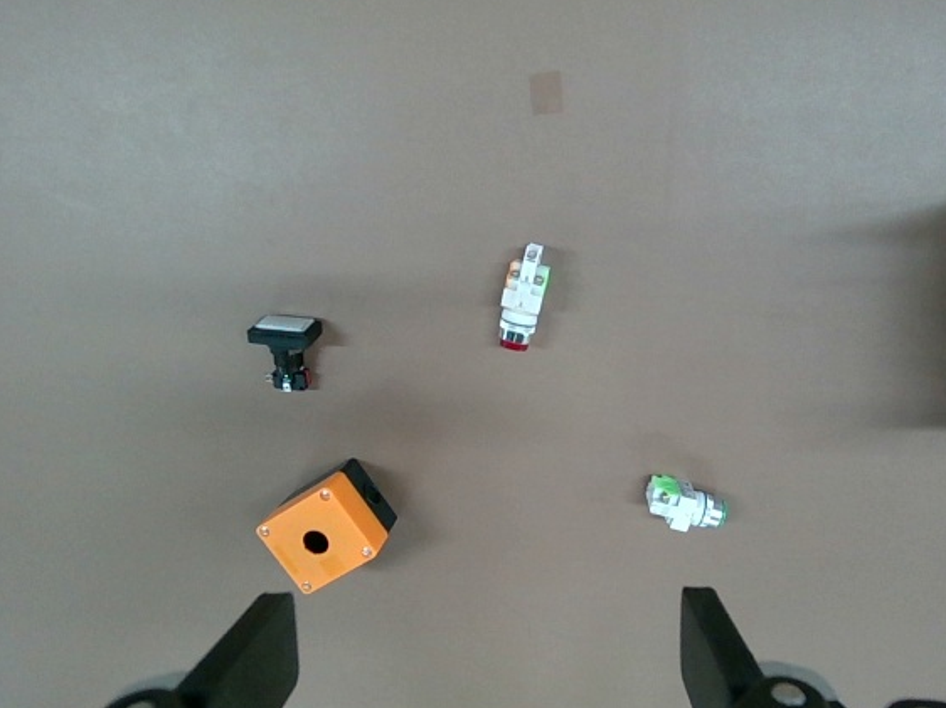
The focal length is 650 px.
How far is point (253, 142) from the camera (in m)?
0.512
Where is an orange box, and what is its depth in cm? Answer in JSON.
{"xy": [332, 527], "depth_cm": 52.5}
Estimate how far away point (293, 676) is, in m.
0.150
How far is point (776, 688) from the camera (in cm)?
10.6
